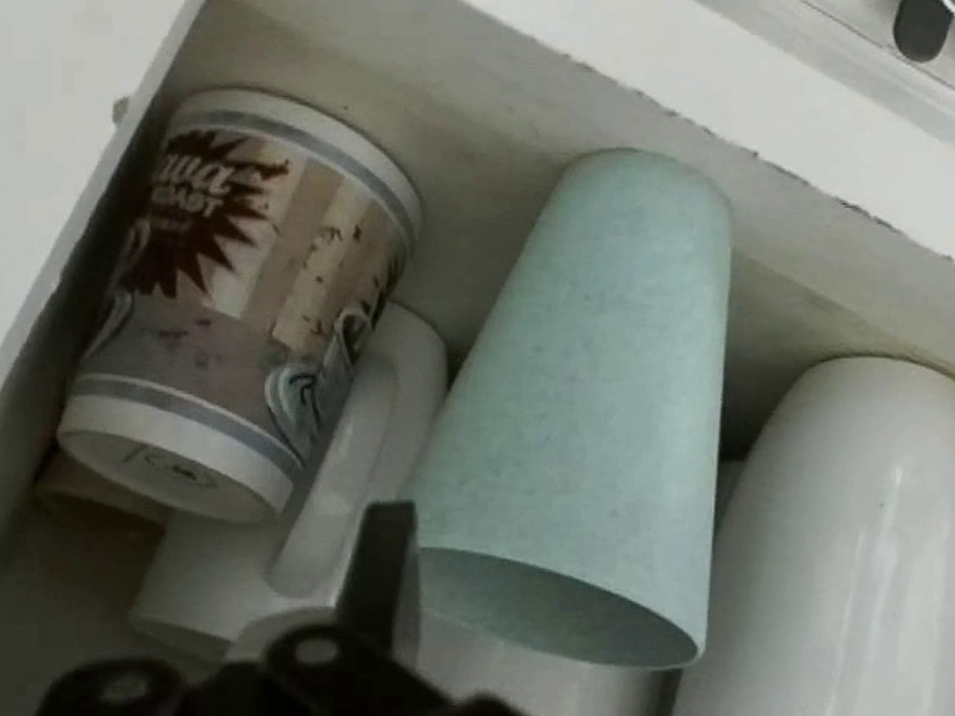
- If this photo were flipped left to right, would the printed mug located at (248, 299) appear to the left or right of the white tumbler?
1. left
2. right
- 2
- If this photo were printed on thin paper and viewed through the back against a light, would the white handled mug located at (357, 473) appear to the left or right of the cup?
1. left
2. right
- 2
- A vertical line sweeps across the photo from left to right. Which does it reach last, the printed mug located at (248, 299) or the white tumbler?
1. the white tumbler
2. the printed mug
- 1
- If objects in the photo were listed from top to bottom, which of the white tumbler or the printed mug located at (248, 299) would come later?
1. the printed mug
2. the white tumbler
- 2
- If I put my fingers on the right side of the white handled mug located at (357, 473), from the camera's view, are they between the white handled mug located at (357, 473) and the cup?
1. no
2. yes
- 2
